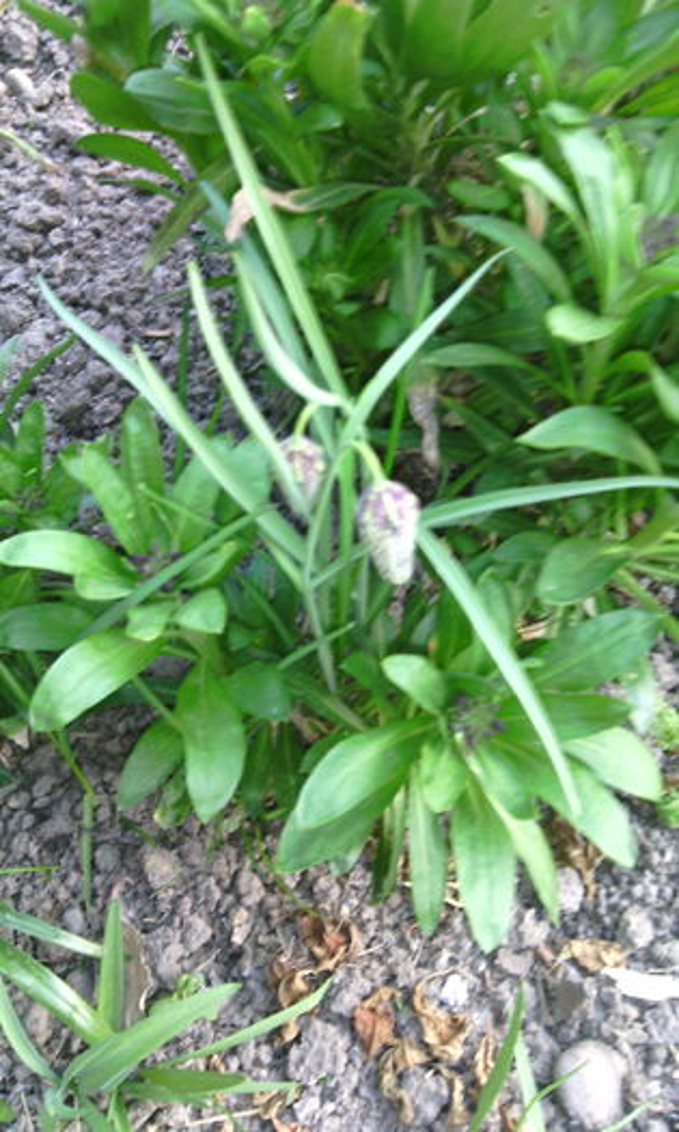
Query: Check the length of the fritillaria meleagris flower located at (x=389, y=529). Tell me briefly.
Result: The longest visible dimension of the fritillaria meleagris flower located at (x=389, y=529) is 1.0 inches.
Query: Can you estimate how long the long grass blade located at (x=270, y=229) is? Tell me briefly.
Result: The length of the long grass blade located at (x=270, y=229) is about 4.3 inches.
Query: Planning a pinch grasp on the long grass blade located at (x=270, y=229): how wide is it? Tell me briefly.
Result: The real-world width of the long grass blade located at (x=270, y=229) is close to 0.2 inches.
